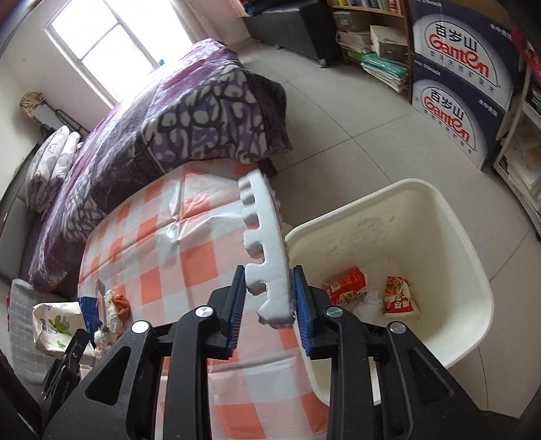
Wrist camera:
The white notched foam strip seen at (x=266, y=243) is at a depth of 118mm.
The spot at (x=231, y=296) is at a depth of 89mm.
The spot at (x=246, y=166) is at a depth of 490mm.
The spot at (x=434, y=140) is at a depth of 500mm.
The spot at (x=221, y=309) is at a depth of 81mm.
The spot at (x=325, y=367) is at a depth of 188mm.
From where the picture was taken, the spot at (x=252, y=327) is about 215mm away.
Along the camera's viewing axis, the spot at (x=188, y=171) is 413mm out.
